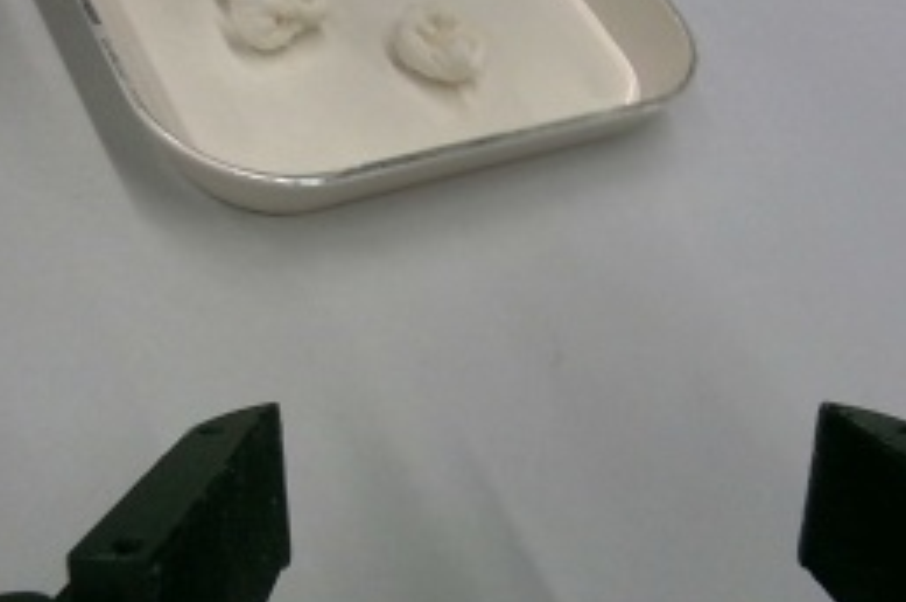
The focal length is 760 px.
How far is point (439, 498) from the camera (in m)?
0.15
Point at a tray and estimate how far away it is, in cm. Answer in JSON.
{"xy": [302, 127], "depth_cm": 17.5}
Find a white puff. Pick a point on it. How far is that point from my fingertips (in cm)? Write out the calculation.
Where the fingertips would meet: at (538, 442), depth ~ 11.2 cm
White puff: at (435, 40), depth ~ 18.9 cm
Ahead = object depth - fingertip depth = 18.9 - 11.2 = 7.7 cm
Right of the fingertips ~ -1.9 cm
Down from the fingertips ~ -9.6 cm
Distance = sqrt(ahead**2 + right**2 + down**2) = sqrt(7.7**2 + (-1.9)**2 + (-9.6)**2) = 12.5 cm
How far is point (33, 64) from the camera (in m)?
0.16
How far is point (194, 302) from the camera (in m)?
0.15
